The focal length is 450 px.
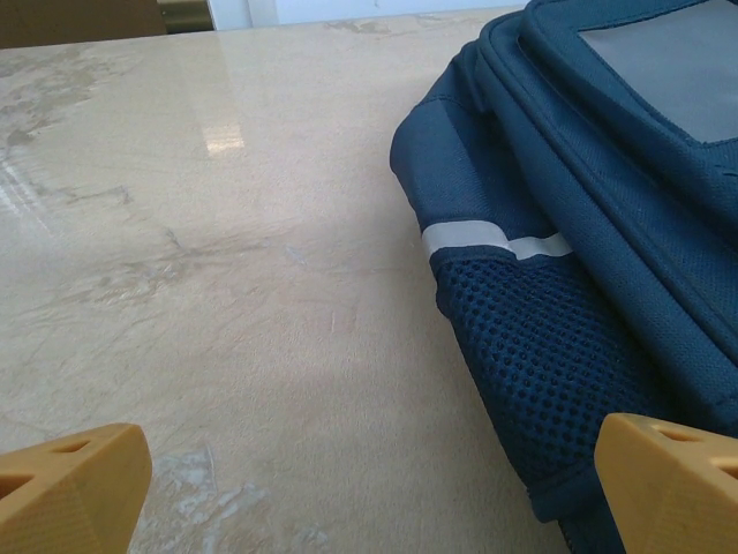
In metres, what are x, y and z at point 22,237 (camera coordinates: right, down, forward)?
(-0.173, -0.019, 0.225)

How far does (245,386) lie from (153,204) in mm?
123

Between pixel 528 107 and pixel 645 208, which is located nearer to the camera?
pixel 645 208

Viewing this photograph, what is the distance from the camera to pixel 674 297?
112 millimetres

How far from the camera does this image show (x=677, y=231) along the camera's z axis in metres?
0.120

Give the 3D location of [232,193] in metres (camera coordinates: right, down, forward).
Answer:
(-0.071, -0.043, 0.242)

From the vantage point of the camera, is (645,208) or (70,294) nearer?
(645,208)

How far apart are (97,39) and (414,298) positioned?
361 millimetres

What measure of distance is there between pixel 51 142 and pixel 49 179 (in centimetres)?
3.9

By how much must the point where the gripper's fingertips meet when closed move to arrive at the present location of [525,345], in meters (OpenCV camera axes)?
(0.043, -0.015, 0.028)

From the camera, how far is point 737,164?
0.123 m

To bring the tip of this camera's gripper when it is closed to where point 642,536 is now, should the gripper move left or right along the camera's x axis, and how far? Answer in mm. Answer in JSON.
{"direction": "right", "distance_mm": 49}

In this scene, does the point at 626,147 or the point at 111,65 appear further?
the point at 111,65

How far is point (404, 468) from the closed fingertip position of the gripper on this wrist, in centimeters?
6.7

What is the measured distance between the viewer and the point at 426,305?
19.3cm

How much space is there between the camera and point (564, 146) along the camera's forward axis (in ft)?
0.482

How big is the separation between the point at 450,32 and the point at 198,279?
28.6cm

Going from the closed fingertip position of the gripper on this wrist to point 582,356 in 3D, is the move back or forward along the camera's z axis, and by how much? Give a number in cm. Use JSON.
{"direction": "forward", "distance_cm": 2.4}

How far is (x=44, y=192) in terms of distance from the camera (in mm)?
247

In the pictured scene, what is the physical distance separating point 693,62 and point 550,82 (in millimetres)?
53

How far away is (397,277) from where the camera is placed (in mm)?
203

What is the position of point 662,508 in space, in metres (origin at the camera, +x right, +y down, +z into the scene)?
(0.050, 0.039, 0.074)

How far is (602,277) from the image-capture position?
0.414 ft

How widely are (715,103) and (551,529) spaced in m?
0.148

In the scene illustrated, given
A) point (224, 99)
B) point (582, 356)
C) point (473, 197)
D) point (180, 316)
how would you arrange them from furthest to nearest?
point (224, 99) > point (180, 316) > point (473, 197) > point (582, 356)

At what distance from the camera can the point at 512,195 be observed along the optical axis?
15.7cm

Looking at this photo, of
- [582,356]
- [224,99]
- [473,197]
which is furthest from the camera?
[224,99]
